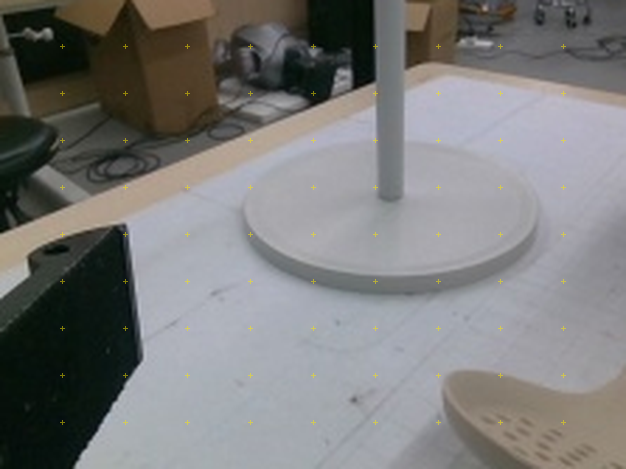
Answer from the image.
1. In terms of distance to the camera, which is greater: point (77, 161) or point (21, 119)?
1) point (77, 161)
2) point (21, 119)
1
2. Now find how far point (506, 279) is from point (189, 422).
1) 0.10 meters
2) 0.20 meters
2
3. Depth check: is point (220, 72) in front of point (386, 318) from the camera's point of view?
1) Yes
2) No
2
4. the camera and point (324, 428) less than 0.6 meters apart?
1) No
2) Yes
2
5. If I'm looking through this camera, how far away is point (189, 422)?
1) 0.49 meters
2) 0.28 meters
2
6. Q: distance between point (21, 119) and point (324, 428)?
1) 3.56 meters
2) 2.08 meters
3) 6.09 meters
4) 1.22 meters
4
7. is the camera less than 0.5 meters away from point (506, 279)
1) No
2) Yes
2
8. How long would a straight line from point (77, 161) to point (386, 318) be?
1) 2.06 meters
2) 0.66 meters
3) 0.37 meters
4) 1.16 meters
1
